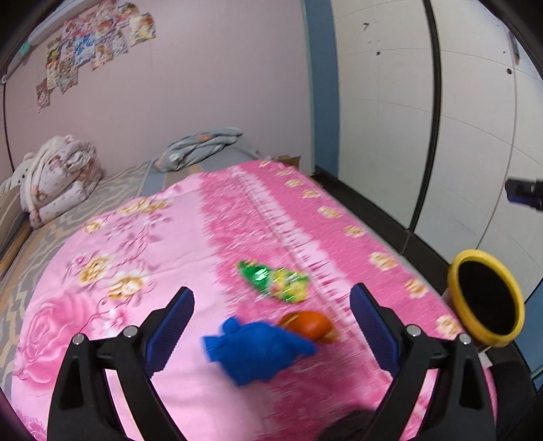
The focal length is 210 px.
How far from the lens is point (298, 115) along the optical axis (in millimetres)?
1538

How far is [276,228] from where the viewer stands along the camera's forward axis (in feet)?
1.372

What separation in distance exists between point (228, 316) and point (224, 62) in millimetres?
1625

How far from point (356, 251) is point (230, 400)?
30.3 cm

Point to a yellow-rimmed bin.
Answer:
(485,302)

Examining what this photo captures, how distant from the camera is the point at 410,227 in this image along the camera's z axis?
3.127 ft

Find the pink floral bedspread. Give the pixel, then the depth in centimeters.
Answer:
[119,244], 41.7 centimeters

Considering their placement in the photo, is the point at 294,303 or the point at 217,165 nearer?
the point at 294,303

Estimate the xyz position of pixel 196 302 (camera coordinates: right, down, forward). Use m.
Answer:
(-0.112, 0.106, 0.286)

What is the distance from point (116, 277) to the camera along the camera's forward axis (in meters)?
0.327

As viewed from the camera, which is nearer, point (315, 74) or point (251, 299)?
point (251, 299)

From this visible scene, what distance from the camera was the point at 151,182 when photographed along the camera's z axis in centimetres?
90.2

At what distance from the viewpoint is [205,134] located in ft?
3.630

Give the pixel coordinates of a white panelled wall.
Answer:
(445, 119)

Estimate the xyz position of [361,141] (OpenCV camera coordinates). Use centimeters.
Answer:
(56.3, -55.8, 112.9)

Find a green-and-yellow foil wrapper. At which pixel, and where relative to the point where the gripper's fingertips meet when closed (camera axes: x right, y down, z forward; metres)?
(275, 280), offset (0.005, 0.030, 0.138)

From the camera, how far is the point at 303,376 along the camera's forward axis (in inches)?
7.36

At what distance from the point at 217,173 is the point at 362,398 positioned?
0.762 metres

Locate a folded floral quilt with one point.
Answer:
[58, 180]

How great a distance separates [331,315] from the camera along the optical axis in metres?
0.251

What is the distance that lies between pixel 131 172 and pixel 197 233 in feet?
3.942

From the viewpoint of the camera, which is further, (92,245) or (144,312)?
(92,245)

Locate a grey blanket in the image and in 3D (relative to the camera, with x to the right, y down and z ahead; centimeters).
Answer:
(200,146), at (-39.5, -47.2, 104.7)
